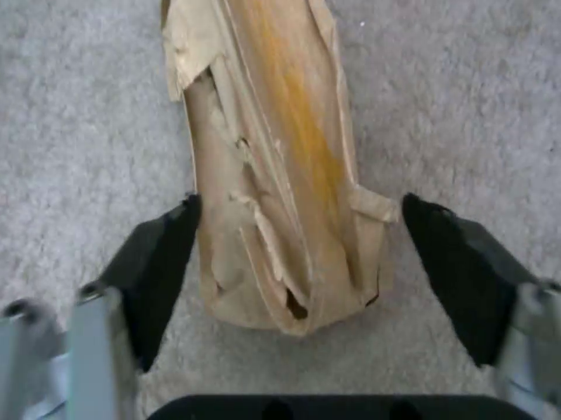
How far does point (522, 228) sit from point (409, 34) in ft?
0.295

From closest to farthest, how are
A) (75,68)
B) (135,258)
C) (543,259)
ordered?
1. (135,258)
2. (543,259)
3. (75,68)

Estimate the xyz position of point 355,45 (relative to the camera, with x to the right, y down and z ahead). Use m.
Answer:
(0.040, -0.066, 0.151)

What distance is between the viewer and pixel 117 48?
17.4 centimetres

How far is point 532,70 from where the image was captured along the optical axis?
138 millimetres

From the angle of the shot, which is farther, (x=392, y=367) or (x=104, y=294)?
(x=392, y=367)

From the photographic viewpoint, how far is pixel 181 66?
127 millimetres

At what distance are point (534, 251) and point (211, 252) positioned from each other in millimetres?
150

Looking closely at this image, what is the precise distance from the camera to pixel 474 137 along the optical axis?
14.0 cm

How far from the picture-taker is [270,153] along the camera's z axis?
4.46 inches

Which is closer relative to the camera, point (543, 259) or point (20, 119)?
point (543, 259)

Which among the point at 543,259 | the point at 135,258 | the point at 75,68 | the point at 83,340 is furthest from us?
the point at 75,68

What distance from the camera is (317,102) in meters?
0.123

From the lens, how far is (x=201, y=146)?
13.5 cm

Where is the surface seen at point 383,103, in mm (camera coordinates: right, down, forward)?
(53, -42, 147)

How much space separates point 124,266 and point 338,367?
10.6 cm

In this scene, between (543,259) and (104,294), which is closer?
(104,294)

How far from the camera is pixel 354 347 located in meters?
0.141

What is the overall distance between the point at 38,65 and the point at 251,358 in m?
0.194

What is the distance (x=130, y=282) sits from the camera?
0.077m

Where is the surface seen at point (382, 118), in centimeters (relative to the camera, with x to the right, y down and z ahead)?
(5.2, -3.6, 14.7)

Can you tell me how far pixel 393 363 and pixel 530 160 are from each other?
98 millimetres

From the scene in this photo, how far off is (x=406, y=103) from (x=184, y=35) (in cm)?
11.0
